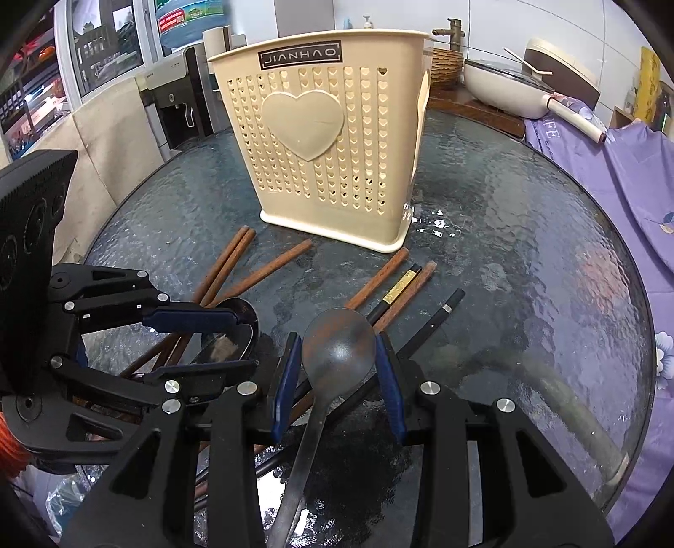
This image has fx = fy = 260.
Question: What depth does the camera see the grey spoon at (x=337, y=344) at? Reply in plain English.
Answer: From the lens, the grey spoon at (x=337, y=344) is about 0.114 m away.

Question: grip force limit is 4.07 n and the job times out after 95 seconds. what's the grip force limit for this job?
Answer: the grip force limit is 4.07 n.

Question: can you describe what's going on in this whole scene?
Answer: a black gripper with blue pads is working over a round, textured glass table, with a metal spoon between its jaws. several wooden and black chopsticks lie scattered on the table, and a cream plastic basket with a heart on it stands behind them. in the background there's a white pan, a water jug and some purple fabric.

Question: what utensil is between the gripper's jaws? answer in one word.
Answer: spoon

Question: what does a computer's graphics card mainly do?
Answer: it mainly processes and renders the images shown on the screen.

Question: What's the camera depth reading for the point at (x=277, y=487)? Reply in plain English.
Answer: The estimated depth of the point at (x=277, y=487) from the camera is 0.100 m.

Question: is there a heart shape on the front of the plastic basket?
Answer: yes, there's a heart shape on the front of the basket.

